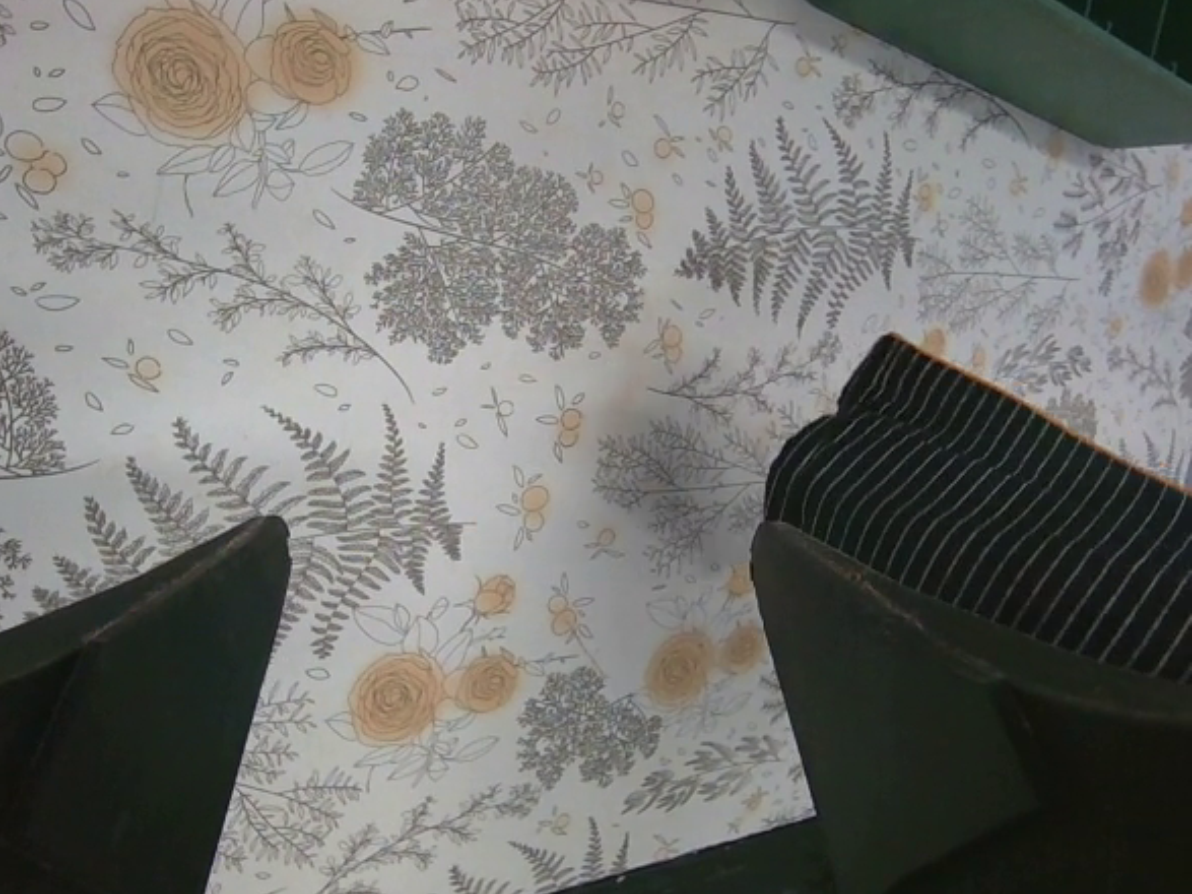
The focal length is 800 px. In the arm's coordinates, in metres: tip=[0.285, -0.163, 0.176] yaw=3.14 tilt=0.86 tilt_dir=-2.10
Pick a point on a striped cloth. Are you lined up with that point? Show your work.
Striped cloth: at (937, 480)
Going straight down, the gripper lands at: (302, 429)
Gap right in the image ≈ 0.153 m
Gap up in the image ≈ -0.008 m
Image right, in the arm's axes = (cos(yaw), sin(yaw)) = (cos(3.14), sin(3.14)) = (-1.000, 0.002)
Image up, in the arm's axes = (-sin(yaw), cos(yaw)) = (-0.002, -1.000)
Move = gap right · image right + gap up · image up = 0.153 · (-1.000, 0.002) + (-0.008) · (-0.002, -1.000) = (-0.153, 0.008) m
Target = tip + move = (0.285, -0.163) + (-0.153, 0.008) = (0.132, -0.155) m
Distance to move = √((-0.153)² + 0.008²) = 0.153 m
Lined up (within 0.02 m)? 0.153 ≥ 0.02, so no
